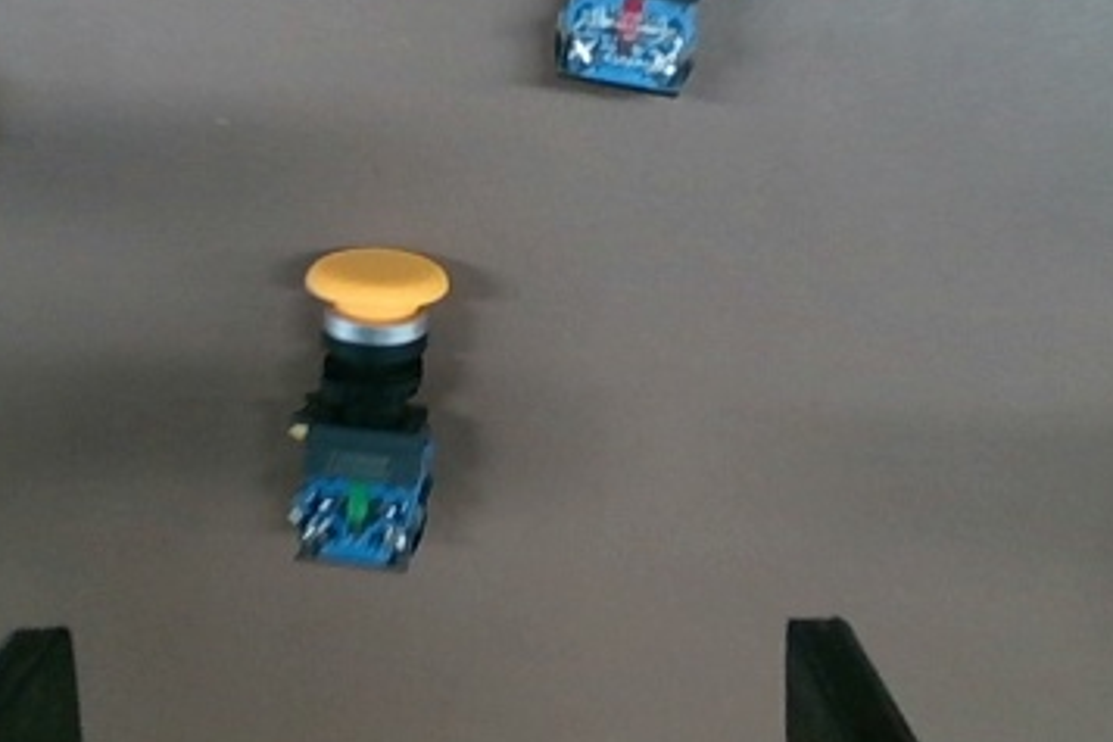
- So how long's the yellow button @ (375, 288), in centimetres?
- approximately 3.8cm
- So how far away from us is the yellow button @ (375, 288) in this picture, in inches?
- approximately 12.7in
